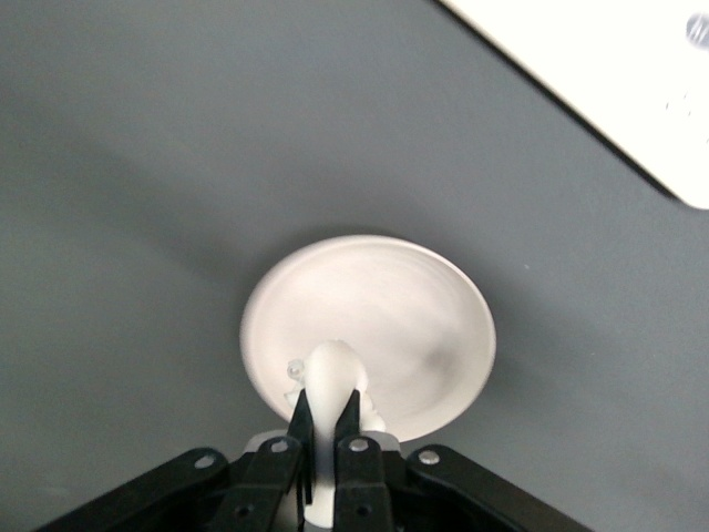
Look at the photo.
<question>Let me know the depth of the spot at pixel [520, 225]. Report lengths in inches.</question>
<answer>Roughly 12.8 inches from the viewpoint.</answer>
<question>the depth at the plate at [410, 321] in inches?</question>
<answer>Close to 14.1 inches.</answer>
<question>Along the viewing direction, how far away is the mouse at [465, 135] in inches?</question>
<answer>I can't spot any mouse.</answer>
